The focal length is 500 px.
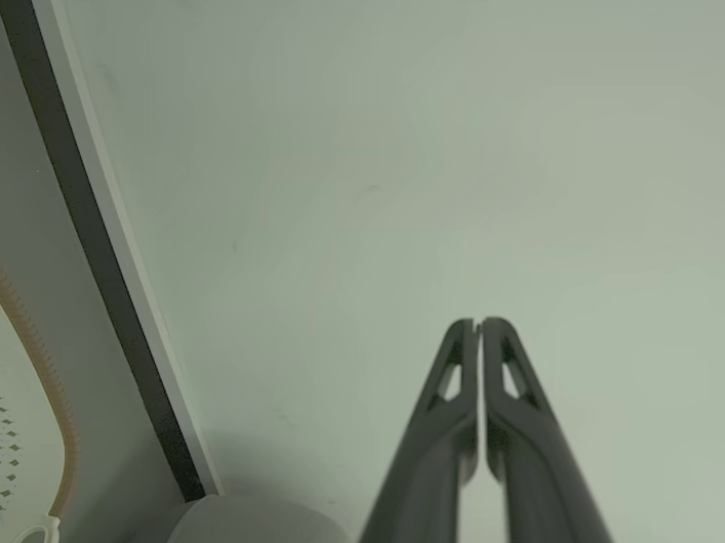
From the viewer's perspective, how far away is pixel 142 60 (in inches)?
23.73

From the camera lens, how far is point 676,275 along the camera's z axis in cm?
57.4

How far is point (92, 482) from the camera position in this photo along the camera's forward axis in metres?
0.729

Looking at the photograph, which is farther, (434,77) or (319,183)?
(319,183)

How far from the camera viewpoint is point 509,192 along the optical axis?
0.576 meters

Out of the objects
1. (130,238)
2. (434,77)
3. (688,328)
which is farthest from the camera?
(130,238)

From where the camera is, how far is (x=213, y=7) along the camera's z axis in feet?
1.836

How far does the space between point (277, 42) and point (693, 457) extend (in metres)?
0.819

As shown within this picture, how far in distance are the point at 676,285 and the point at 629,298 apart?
6.2 centimetres

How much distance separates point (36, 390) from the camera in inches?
18.64

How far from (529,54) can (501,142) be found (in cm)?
9.5

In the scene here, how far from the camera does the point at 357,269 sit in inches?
26.19

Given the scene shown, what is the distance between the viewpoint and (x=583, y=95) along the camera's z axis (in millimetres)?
512

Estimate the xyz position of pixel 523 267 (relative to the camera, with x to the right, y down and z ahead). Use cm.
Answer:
(20.5, -0.6, 61.5)

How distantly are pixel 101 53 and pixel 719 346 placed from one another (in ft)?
2.751

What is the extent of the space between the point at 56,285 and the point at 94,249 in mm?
66

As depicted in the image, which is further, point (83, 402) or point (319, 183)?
point (83, 402)

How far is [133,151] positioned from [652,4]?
599mm

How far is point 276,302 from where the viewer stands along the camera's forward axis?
2.338ft

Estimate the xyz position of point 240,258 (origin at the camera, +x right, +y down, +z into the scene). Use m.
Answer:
(-0.153, -0.016, 0.692)

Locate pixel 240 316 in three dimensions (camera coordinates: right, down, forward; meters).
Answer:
(-0.163, 0.062, 0.734)

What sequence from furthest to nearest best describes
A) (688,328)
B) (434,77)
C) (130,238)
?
(130,238) → (688,328) → (434,77)

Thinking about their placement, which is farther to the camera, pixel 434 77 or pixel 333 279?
pixel 333 279
